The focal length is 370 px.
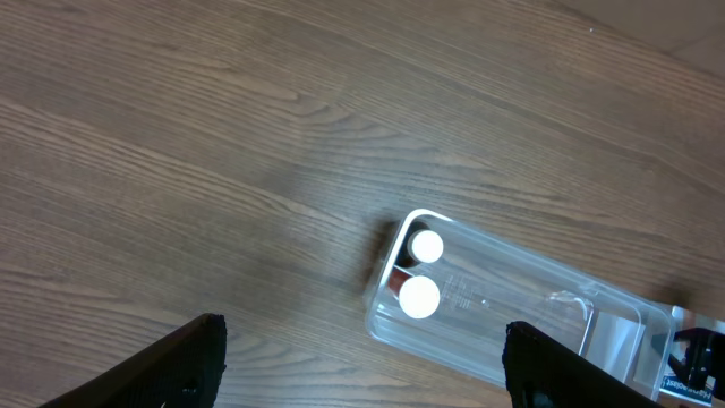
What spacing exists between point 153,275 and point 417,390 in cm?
33.0

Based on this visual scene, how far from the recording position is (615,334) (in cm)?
48.4

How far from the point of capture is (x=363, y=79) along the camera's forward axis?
1.478 ft

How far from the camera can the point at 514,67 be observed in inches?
19.07

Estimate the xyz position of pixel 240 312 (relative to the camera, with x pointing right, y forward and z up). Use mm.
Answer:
(-139, 412, -120)

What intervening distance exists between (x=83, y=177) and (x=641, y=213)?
2.284 feet

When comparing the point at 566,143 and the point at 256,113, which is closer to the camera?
the point at 256,113

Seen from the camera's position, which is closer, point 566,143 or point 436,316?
point 436,316

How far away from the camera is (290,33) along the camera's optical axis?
0.44 meters

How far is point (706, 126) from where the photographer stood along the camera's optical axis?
20.72 inches

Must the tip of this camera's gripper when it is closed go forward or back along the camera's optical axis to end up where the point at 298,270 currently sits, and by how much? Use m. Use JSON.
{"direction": "forward", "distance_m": 0.329}

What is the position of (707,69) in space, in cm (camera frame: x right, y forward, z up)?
(49.2, 52.4, 19.5)

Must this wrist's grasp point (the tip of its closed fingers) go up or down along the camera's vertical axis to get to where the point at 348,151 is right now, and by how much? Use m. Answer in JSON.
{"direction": "up", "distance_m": 0.099}

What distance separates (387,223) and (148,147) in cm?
28.4

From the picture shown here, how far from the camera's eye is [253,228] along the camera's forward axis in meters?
0.42

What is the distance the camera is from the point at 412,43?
46.4 cm

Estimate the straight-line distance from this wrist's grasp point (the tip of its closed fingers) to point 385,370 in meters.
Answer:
0.38

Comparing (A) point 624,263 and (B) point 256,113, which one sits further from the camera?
(A) point 624,263

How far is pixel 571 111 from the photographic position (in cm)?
49.4

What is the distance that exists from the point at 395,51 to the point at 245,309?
358 millimetres

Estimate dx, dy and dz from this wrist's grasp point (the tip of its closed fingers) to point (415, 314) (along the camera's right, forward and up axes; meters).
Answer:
(0.042, 0.205, -0.055)

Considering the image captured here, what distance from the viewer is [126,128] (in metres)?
0.40

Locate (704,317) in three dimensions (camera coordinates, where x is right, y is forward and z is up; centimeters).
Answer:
(43.8, 47.1, -14.5)

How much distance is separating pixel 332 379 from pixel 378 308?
9.6 centimetres

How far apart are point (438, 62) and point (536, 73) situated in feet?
0.45
